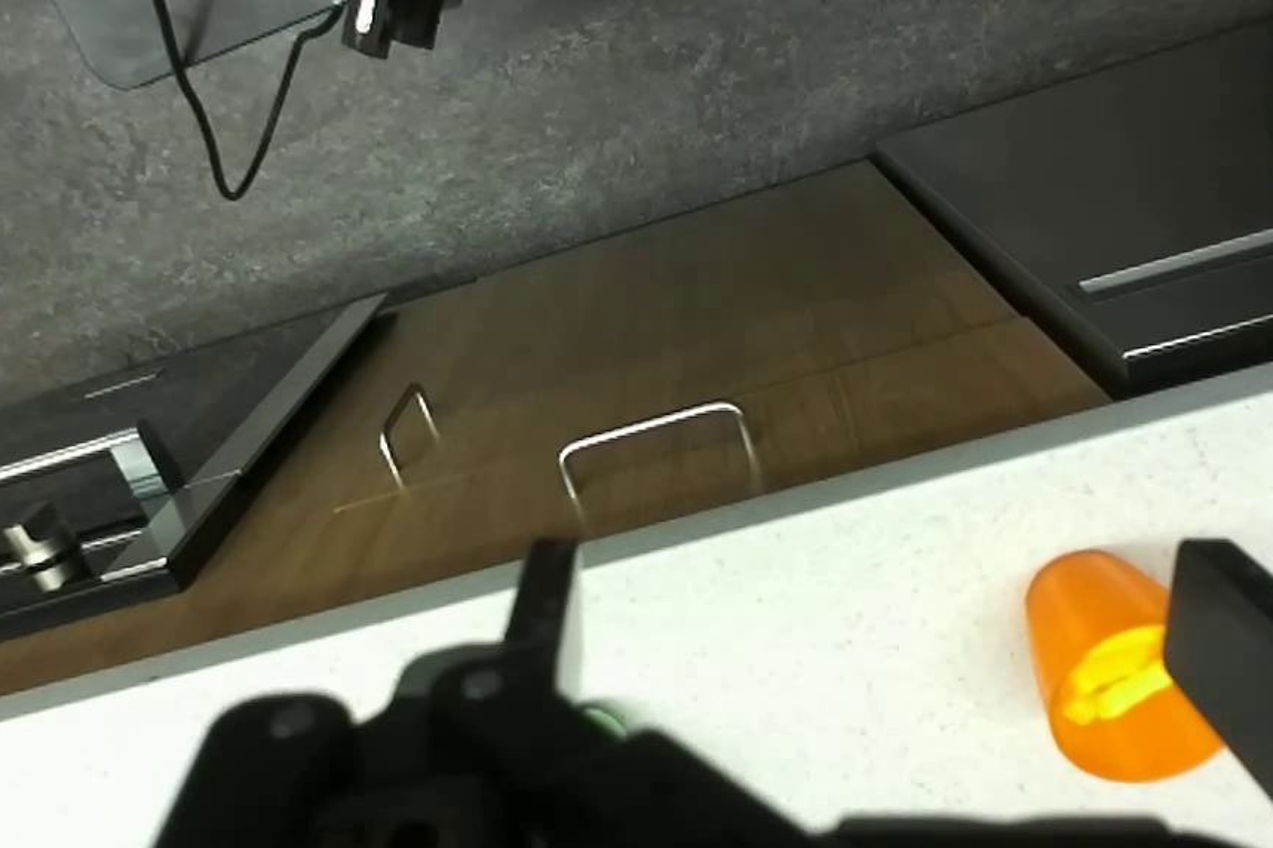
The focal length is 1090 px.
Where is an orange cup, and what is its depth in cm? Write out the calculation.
Position in the image: (1134, 737)
Endpoints: (1070, 553), (1151, 779)
Apparent size = √((1151 - 1070)² + (779 - 553)²) = 240 px
Actual size ≈ 9.7 cm
Distance from the camera = focal length × actual size / apparent size = 1090 × 9.7 / 240 = 44.1 cm
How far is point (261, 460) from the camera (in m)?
0.825
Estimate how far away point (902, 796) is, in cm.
54.6
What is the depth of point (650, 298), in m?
0.952
